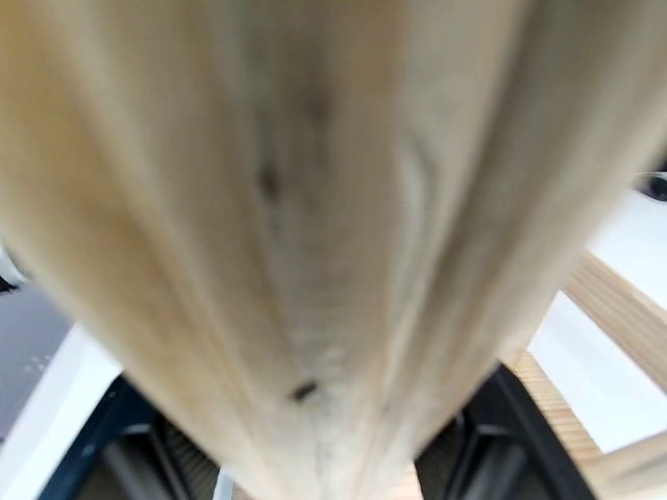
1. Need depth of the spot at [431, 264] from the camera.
55 mm
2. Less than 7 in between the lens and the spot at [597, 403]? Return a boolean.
false
